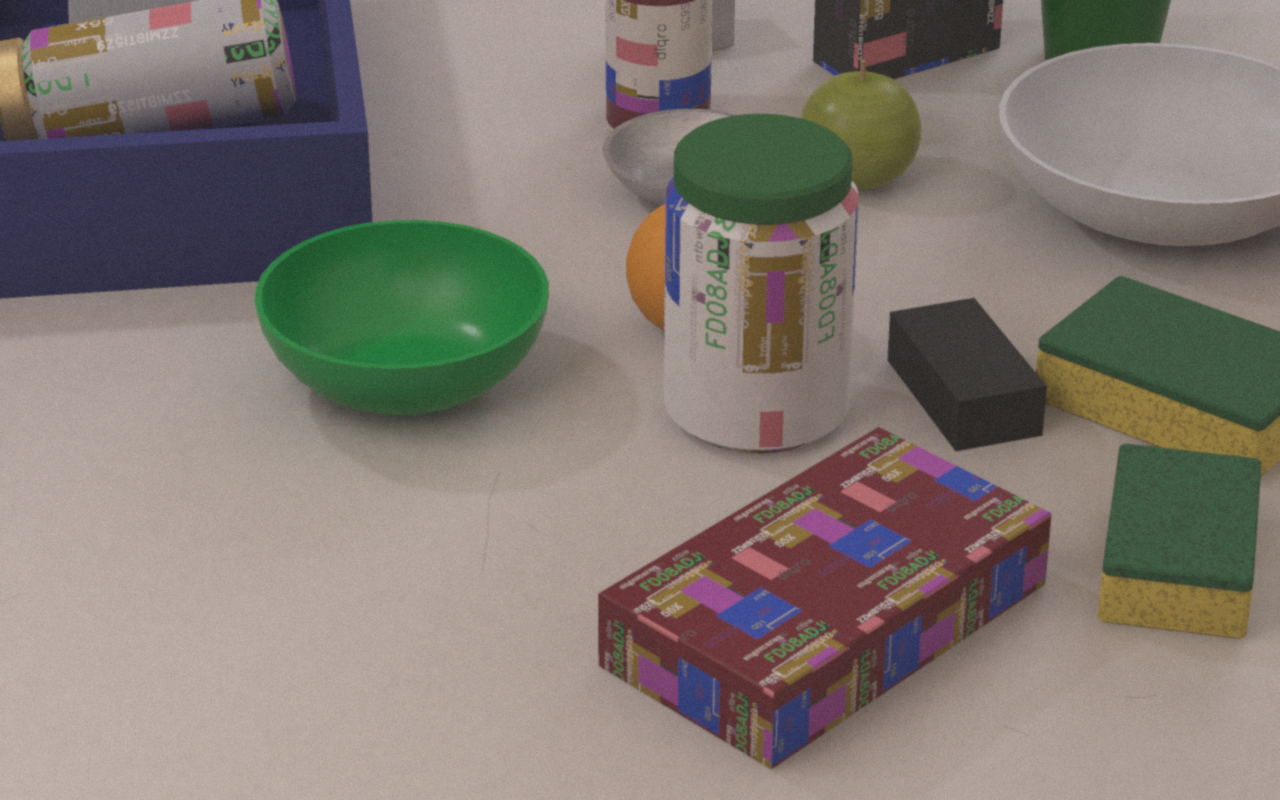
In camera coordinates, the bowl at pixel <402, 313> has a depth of 1.41 m.
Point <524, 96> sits 1.61 m from the camera.
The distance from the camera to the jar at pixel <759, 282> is 1.27 m.
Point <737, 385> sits 1.30 m from the camera.
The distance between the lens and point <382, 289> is 1.41 m.
